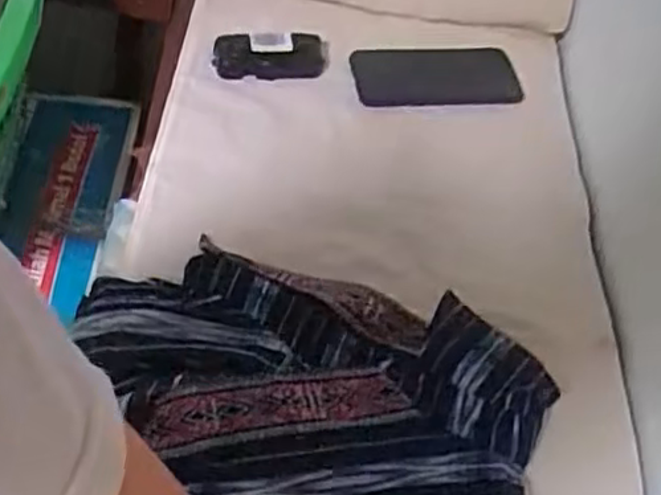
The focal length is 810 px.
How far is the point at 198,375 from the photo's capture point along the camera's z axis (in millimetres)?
556

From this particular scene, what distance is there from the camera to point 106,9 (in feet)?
2.92

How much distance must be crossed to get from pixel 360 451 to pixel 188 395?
0.13 meters

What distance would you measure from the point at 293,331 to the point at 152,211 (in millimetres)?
191

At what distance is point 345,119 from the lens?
79.8 centimetres

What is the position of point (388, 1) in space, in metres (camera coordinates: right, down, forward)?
(0.059, -0.261, 0.896)

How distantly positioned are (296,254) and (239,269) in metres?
0.10

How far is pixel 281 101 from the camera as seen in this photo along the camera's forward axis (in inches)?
31.55

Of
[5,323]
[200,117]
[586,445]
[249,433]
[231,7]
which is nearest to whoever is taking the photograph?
[5,323]

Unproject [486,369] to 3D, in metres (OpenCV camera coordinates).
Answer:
(0.108, 0.087, 0.586)

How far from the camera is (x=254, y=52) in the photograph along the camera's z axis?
805 mm

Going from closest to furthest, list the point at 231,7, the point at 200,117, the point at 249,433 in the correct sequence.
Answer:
the point at 249,433 < the point at 200,117 < the point at 231,7

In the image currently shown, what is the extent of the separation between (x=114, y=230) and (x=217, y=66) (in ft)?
0.76

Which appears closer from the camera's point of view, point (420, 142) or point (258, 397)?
point (258, 397)

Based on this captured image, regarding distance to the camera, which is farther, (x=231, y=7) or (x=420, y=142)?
(x=231, y=7)

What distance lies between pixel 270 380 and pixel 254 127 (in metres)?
0.30

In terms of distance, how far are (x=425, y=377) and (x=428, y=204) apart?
186 millimetres

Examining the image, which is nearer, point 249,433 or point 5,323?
point 5,323

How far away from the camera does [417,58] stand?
838 millimetres

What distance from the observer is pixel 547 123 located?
30.72 inches

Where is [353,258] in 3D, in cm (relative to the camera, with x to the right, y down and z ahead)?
(1.8, 1.0, 70.3)

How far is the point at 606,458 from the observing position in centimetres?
61.7

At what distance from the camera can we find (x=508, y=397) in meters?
0.58
